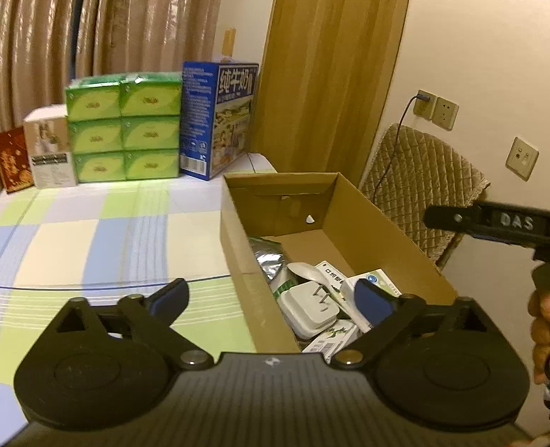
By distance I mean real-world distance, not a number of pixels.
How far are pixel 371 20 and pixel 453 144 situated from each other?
0.490 m

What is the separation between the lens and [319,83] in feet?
2.419

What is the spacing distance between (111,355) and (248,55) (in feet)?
2.927

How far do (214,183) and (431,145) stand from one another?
64.9 centimetres

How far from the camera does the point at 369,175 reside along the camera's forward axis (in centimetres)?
91.5

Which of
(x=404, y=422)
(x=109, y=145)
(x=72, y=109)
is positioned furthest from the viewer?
(x=109, y=145)

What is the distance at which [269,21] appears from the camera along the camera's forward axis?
0.573m

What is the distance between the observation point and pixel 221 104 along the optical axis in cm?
54.1

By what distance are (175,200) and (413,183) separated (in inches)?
27.46

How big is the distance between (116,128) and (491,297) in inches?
43.08

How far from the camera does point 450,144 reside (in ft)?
2.183

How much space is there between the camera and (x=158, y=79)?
0.449 metres

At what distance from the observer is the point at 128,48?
1013 mm

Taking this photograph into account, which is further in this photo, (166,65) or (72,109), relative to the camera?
(166,65)

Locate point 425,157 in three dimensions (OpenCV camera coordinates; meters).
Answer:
(0.470, -0.203, 0.712)

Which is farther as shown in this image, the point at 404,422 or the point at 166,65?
the point at 166,65

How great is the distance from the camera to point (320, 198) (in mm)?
486

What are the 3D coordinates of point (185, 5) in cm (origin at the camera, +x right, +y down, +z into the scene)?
(-46.9, -114.4, 97.4)

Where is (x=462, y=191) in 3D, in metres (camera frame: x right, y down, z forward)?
(0.518, -0.085, 0.592)

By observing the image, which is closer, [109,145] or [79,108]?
[79,108]

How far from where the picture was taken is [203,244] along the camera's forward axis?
0.455m

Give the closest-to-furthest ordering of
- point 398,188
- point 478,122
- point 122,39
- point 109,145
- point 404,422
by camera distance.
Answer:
point 404,422 < point 109,145 < point 478,122 < point 398,188 < point 122,39

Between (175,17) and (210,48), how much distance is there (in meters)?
0.293
